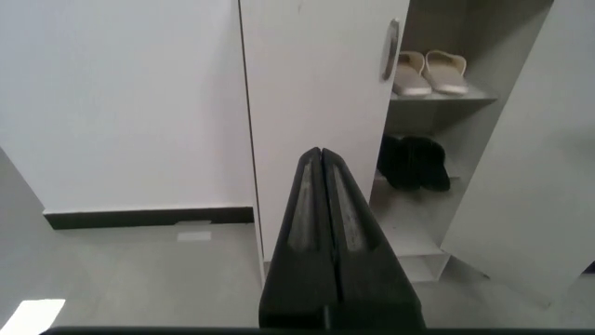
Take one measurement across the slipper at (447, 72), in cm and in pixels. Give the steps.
Real size ≈ 9.1 cm
Endpoints: (423, 72), (464, 72)
Apparent size = 464 - 423 = 41 px
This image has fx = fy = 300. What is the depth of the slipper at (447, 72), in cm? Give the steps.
Depth = focal length × real size / apparent size = 300 × 9.1 / 41 = 66.6 cm
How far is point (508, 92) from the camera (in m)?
0.575
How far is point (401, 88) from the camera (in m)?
0.585
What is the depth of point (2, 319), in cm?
78.9
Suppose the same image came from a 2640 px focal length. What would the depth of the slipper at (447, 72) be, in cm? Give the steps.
Depth = focal length × real size / apparent size = 2640 × 9.1 / 41 = 586.0 cm
